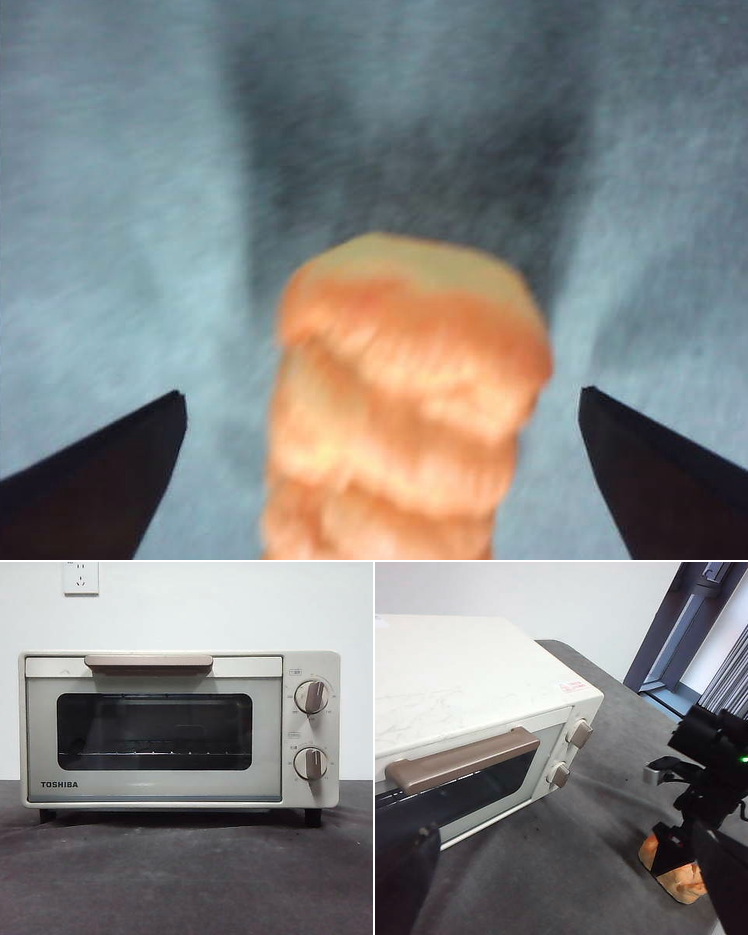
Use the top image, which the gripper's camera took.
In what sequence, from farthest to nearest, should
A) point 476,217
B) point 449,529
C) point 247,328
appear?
point 247,328, point 476,217, point 449,529

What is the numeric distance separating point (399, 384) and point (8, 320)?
0.439ft

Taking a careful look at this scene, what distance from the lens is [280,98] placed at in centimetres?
12.6

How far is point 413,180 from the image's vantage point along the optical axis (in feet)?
0.421

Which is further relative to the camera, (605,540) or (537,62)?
(605,540)

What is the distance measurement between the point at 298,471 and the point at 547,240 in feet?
0.255

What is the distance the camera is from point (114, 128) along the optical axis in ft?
0.447

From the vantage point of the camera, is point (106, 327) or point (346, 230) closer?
point (346, 230)

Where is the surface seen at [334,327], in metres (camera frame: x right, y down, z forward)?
(-0.008, 0.010, 0.107)

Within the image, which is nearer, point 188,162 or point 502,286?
point 502,286

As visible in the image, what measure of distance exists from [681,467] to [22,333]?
17.7cm

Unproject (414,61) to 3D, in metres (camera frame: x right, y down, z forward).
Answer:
(0.009, -0.048, 0.118)

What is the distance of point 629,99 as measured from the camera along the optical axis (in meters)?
0.114

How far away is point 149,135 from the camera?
0.444 feet

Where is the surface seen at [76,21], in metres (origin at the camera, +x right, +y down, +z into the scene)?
(-0.070, -0.061, 0.127)

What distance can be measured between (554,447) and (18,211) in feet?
0.538

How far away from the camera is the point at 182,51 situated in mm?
126

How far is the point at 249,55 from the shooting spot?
124 mm

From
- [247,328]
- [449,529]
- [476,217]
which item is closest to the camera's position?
[449,529]

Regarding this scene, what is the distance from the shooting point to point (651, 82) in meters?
0.112

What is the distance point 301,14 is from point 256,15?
10 mm

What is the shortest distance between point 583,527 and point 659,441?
8.2cm

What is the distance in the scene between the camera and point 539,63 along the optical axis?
114 mm
